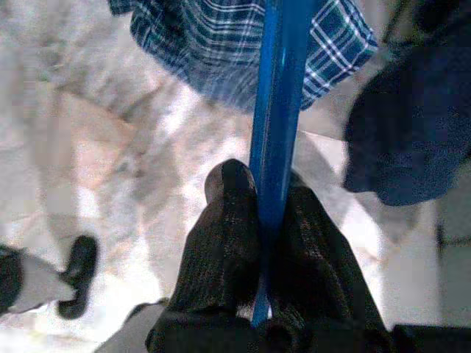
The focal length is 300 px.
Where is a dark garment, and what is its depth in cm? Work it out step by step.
Location: (10, 262)
Endpoints: (11, 248), (11, 305)
Span in pixels = 305 - 248 = 57 px
Real span: about 7.2 cm
Depth = focal length * real span / span in pixels = 300 * 7.2 / 57 = 37.9 cm
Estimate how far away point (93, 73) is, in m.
0.834
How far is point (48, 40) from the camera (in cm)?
86.4
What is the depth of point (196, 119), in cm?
80.6
